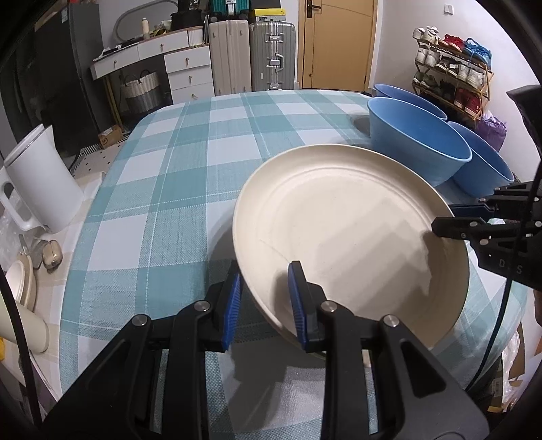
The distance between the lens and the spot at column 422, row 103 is 16 in.
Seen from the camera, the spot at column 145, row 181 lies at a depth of 12 in.
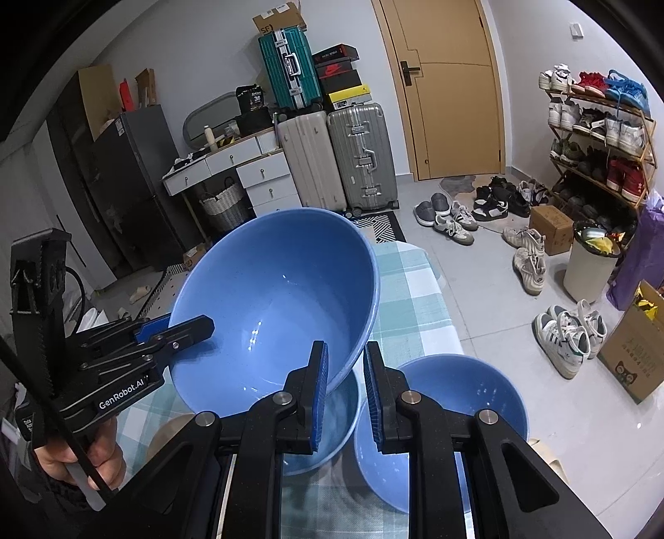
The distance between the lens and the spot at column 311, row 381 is 3 in.
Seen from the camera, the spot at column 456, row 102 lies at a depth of 75 in.
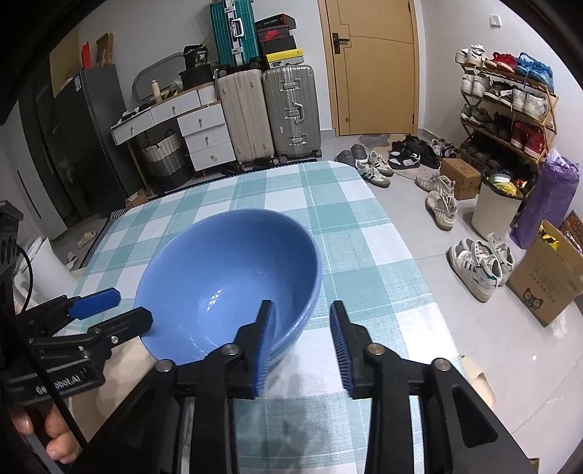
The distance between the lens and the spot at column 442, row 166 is 51 in.
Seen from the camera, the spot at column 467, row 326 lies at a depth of 26 in.
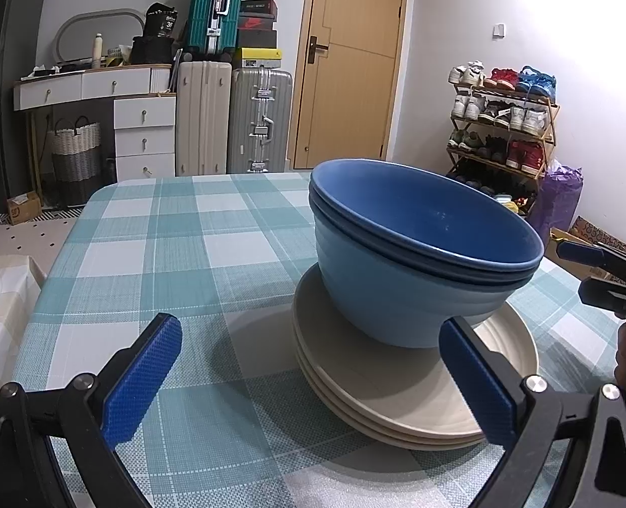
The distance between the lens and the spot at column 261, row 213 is 22 in.
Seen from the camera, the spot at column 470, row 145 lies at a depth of 79 in.
